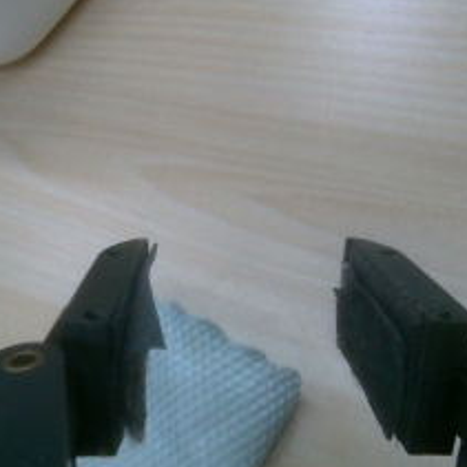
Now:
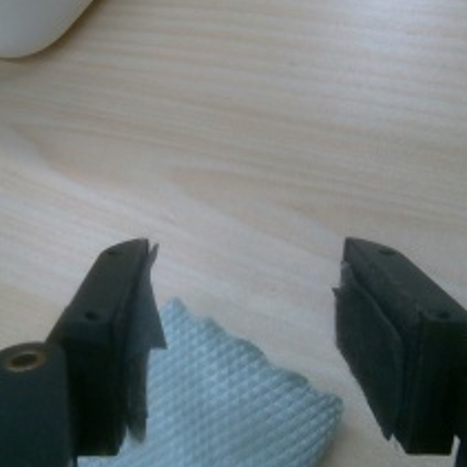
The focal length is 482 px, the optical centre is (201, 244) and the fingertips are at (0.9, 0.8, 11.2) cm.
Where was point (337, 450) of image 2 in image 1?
[296, 421]
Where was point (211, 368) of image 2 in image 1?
[176, 348]
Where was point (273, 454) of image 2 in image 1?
[234, 426]
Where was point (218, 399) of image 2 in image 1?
[182, 377]
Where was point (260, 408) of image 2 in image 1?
[221, 383]
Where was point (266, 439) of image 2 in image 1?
[227, 412]
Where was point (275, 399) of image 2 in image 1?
[235, 374]
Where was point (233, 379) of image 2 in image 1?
[196, 357]
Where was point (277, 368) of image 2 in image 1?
[237, 345]
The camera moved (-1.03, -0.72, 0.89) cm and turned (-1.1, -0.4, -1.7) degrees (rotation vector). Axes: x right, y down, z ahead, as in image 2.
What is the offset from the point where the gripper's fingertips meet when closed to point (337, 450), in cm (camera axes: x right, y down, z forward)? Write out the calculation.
Match in image 1: (296, 421)
Lens distortion: small
With the camera's turn undone = (296, 421) rotated by (1.1, 0.4, 1.7) degrees = (294, 414)
Parallax in x = 294 - 337 = -43 px
Pixels from centre = 294 - 201 = 93 px
Depth = (focal length * move right - pixels from centre * move ahead) / parallax = (482 * (-1.03) - 93 * 0.89) / (-43) = (-496.46 - 82.77) / (-43) = -579.23 / (-43) = 13.5 cm
Right of the camera = (x - centre x) * depth / focal length = (337 - 201) * 13.5 / 482 = 3.8 cm
Down from the camera = (y - centre y) * depth / focal length = (450 - 244) * 13.5 / 482 = 5.8 cm
From the fingertips = (right, down, depth) - fingertips = (3.8, 5.8, 13.5) - (0.9, 0.8, 11.2) = (2.9, 5.0, 2.3) cm
Is that point where the fingertips would close? no
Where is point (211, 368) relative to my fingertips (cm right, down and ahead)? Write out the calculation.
Match in image 1: (176, 348)
Lens distortion: small
With the camera's turn undone = (176, 348) rotated by (1.1, 0.4, 1.7) degrees = (177, 338)
Parallax in x = 177 - 211 = -34 px
Pixels from centre = 177 - 201 = -24 px
Depth = (focal length * move right - pixels from centre * move ahead) / parallax = (482 * (-1.03) - (-24) * 0.89) / (-34) = (-496.46 - (-21.36)) / (-34) = -475.1 / (-34) = 14.0 cm
Right of the camera = (x - centre x) * depth / focal length = (211 - 201) * 14.0 / 482 = 0.3 cm
Down from the camera = (y - centre y) * depth / focal length = (368 - 244) * 14.0 / 482 = 3.6 cm
From the fingertips = (right, down, depth) - fingertips = (0.3, 3.6, 14.0) - (0.9, 0.8, 11.2) = (-0.6, 2.8, 2.8) cm
Is that point where the fingertips would close? no
